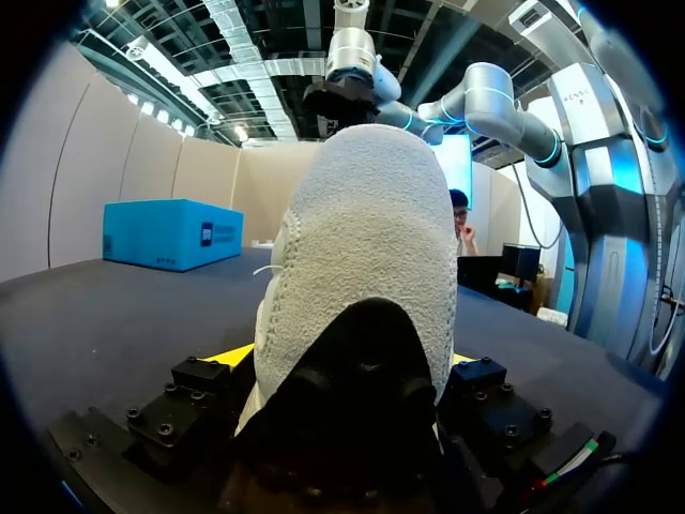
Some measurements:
> Estimate how far the point at (488, 135) lies from the point at (305, 300) in the physical scene. In cm, please.
55.8
> Is the point at (226, 383) at a shallower depth than the point at (488, 135)? Return a boolean.
true
> What's the as-the-crow-flies distance from the point at (287, 283) to the point at (507, 196), in cm?
308.1
